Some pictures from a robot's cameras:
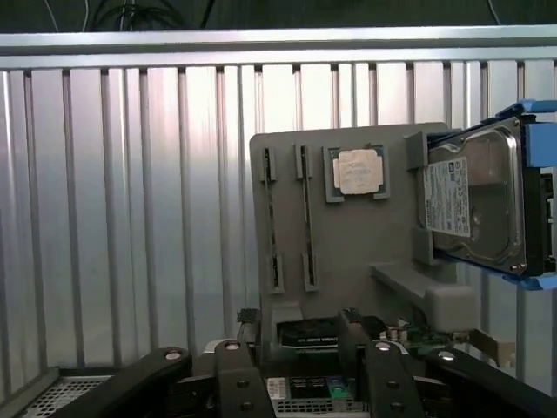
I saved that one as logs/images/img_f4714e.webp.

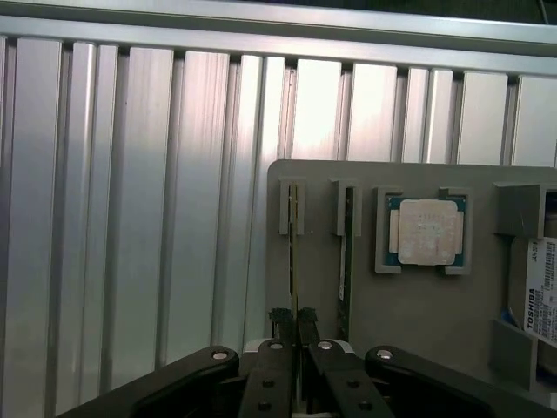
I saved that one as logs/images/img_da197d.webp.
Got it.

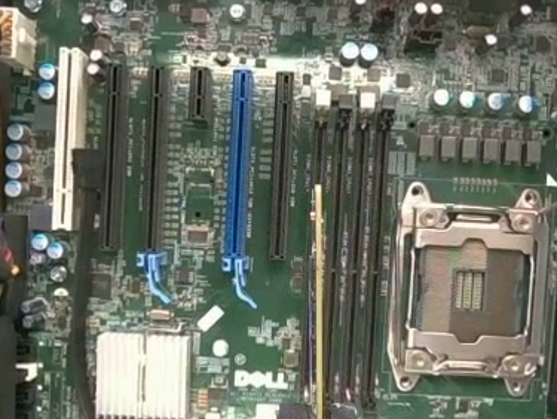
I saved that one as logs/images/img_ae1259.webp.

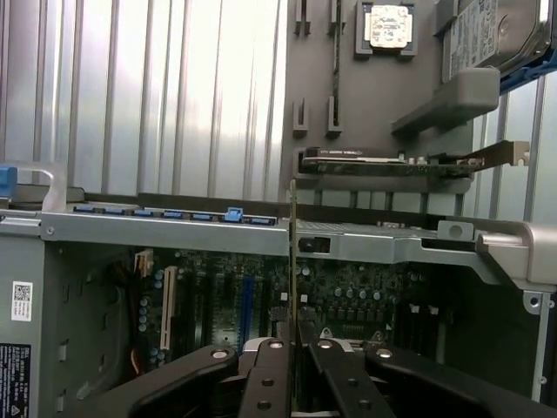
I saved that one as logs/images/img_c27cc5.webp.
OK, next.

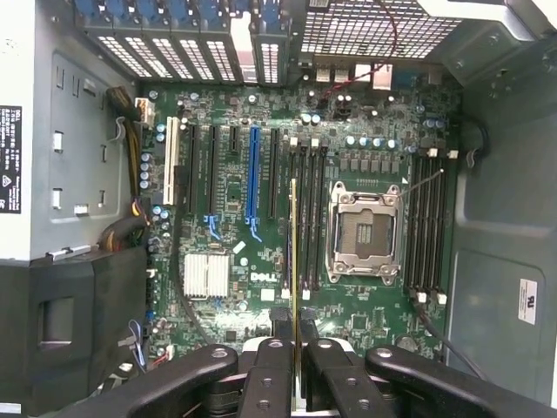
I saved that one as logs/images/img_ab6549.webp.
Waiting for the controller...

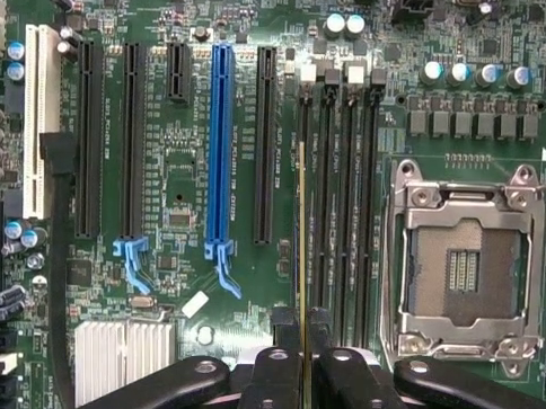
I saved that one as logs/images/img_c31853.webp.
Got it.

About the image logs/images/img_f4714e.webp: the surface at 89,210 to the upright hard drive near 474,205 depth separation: 0.107 metres
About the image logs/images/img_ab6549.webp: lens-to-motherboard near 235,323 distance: 0.354 metres
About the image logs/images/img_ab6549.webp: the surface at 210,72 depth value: 0.314 metres
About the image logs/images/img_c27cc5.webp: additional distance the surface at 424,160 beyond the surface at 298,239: 0.086 metres
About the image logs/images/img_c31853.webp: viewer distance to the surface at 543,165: 0.206 metres
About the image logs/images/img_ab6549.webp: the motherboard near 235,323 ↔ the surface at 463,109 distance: 0.318 metres
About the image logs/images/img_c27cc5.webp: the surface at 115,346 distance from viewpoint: 0.335 metres
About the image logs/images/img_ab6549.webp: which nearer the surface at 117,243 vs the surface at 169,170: the surface at 117,243
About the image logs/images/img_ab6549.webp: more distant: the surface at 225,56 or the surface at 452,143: the surface at 452,143
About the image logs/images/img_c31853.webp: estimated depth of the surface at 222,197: 0.201 metres
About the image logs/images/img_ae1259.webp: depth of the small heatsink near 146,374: 0.282 metres
